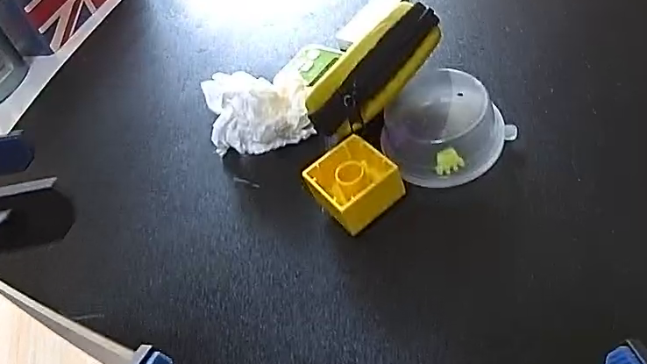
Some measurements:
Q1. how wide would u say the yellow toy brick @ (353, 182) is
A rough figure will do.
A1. around 4 cm

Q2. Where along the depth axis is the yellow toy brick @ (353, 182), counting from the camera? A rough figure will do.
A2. around 23 cm

